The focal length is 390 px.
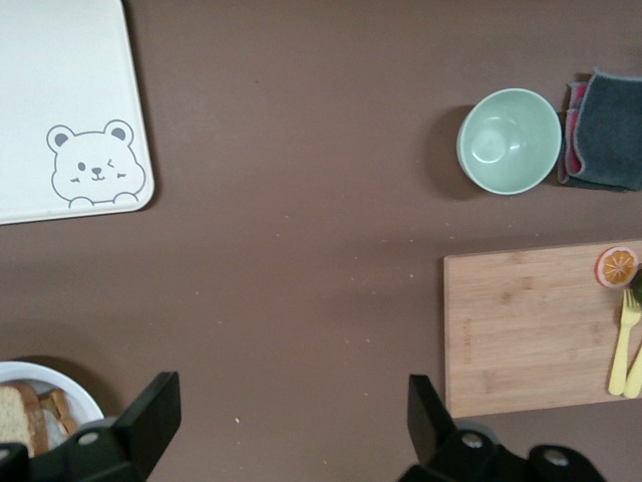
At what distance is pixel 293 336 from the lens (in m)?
0.539

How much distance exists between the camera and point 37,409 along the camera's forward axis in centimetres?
49.3

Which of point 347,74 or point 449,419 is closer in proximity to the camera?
point 449,419

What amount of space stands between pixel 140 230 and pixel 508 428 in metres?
0.598

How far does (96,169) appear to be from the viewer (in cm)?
48.6

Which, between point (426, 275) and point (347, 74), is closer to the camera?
point (347, 74)

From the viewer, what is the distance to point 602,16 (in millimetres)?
481

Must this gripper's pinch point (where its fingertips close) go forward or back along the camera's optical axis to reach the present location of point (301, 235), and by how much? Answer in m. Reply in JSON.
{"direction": "forward", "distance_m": 0.350}

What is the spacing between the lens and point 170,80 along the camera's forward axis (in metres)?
0.474

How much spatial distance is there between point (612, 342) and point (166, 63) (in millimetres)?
706

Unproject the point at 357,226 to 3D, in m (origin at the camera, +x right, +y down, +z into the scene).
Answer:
(0.045, -0.021, 0.515)

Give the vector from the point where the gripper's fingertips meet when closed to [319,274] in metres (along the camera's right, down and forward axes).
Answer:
(0.005, -0.017, 0.361)

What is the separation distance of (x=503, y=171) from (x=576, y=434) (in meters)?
0.423

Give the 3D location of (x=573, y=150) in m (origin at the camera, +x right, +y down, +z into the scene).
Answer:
(0.315, -0.117, 0.484)

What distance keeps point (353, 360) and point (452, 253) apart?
204 mm

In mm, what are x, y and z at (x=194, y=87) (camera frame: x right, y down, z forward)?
(-160, -191, 476)

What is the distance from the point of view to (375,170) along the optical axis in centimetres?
50.2

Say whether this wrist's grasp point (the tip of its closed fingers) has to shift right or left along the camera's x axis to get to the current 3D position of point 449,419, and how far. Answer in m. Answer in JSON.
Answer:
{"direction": "right", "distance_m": 0.049}

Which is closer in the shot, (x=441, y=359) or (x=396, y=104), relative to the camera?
(x=396, y=104)

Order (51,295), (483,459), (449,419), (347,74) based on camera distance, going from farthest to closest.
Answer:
(51,295), (347,74), (449,419), (483,459)

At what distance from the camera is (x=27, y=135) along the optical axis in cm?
47.7

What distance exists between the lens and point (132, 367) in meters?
0.538

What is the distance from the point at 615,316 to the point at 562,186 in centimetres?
20.1

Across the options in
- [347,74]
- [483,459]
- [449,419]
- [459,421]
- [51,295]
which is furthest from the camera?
[459,421]

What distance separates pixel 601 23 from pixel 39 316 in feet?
2.699

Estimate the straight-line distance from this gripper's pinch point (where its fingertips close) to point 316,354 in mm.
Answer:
394

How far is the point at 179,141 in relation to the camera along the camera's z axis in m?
0.487
